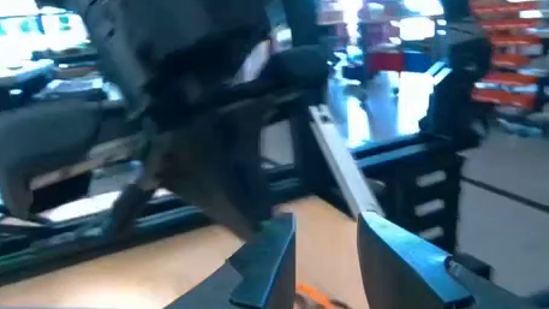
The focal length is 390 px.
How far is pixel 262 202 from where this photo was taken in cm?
20.4

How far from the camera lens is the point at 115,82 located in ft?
0.662

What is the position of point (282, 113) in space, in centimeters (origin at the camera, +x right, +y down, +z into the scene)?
(0.6, -2.9, 28.3)

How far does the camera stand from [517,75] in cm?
293.8

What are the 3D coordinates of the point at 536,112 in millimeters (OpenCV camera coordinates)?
(2003, -323, 2874)

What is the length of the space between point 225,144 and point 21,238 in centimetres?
29.2

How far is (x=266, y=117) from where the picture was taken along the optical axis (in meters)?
0.216

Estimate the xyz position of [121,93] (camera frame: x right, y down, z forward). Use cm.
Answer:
(-7.6, -3.0, 19.9)

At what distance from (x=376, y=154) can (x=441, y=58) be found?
0.154m

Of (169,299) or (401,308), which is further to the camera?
(169,299)

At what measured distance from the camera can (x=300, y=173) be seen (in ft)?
1.499

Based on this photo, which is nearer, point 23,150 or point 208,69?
point 23,150

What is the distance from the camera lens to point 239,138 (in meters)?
0.207

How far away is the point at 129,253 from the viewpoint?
0.382 metres

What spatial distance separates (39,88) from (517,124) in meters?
3.201

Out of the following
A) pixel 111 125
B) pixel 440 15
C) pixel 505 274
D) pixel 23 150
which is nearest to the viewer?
pixel 23 150

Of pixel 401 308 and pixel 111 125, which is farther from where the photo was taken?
pixel 111 125

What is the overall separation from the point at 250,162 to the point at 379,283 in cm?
12.8

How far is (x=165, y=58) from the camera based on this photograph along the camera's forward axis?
0.595ft

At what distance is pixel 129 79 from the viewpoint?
0.635 feet

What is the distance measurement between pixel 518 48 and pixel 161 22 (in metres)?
3.433

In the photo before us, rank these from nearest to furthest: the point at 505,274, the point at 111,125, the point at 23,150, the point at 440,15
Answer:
the point at 23,150 < the point at 111,125 < the point at 440,15 < the point at 505,274

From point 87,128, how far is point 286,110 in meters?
0.145
